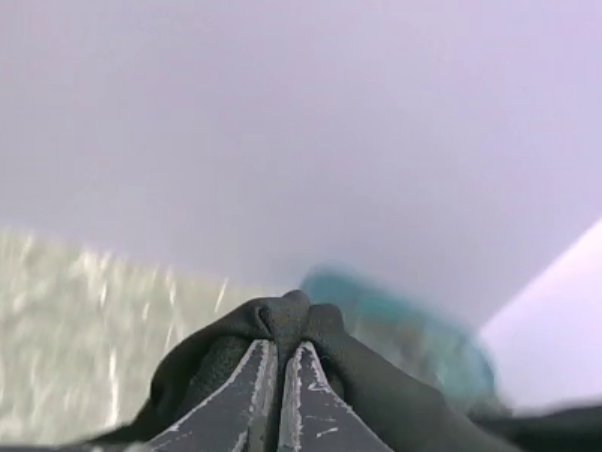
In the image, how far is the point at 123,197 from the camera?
2.590ft

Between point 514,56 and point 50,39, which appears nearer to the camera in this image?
point 50,39

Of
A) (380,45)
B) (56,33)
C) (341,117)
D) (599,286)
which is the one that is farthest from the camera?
(599,286)

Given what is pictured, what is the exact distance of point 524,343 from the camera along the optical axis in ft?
3.297

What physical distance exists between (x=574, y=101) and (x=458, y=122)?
157 mm

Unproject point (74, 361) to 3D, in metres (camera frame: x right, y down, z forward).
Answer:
(-0.272, 0.162, 0.694)

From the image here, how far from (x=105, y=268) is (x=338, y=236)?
0.340 metres

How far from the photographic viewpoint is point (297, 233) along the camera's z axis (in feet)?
2.877

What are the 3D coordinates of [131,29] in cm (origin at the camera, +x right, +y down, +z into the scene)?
(-18.1, -20.8, 64.8)

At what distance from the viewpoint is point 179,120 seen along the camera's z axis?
2.386ft

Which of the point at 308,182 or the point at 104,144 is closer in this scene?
the point at 104,144

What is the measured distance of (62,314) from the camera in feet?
2.408

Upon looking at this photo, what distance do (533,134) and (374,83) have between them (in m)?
0.248

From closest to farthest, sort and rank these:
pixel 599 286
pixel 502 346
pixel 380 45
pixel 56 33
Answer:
pixel 56 33 → pixel 380 45 → pixel 599 286 → pixel 502 346

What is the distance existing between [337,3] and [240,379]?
614 mm

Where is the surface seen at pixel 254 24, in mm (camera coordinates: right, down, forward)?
(-51, -218, 662)

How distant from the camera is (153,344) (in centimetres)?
76.7

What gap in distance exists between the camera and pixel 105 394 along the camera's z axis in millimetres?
682

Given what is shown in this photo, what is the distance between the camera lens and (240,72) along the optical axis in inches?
27.42

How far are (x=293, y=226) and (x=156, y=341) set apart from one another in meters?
0.253

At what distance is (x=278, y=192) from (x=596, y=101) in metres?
0.443

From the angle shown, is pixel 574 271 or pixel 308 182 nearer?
pixel 308 182

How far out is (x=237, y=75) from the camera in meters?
0.699
